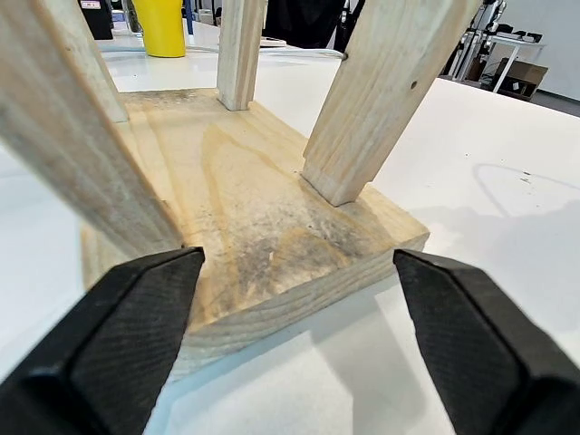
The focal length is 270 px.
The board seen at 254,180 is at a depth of 0.15 m.
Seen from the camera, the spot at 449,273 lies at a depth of 0.07 m.
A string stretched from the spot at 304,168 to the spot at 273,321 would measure 0.09 m.
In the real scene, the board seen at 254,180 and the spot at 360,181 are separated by 0.06 m, point to point.
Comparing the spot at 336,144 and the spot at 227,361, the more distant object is the spot at 336,144.
